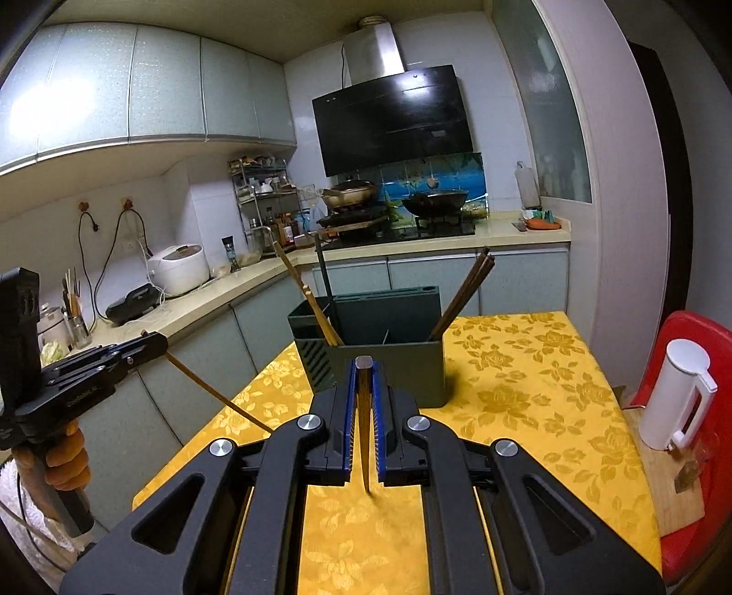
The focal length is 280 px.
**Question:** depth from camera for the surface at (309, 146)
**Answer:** 1.620 metres

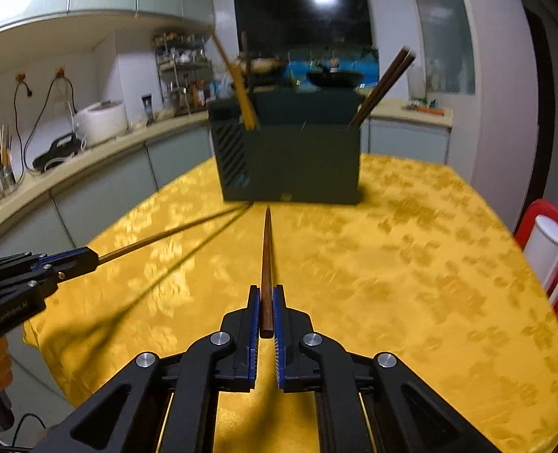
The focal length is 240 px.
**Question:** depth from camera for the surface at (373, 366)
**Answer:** 0.064 metres

